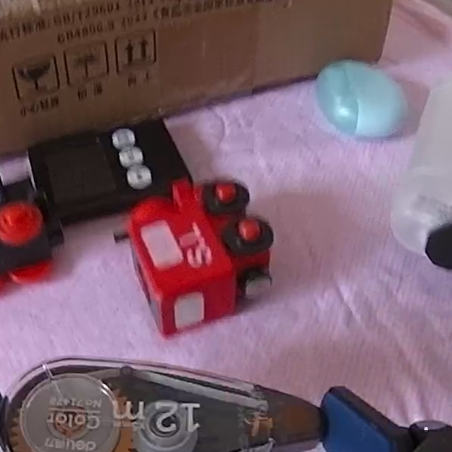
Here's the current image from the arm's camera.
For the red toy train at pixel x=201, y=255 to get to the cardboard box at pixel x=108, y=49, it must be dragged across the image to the left.
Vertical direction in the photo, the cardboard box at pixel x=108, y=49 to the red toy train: down.
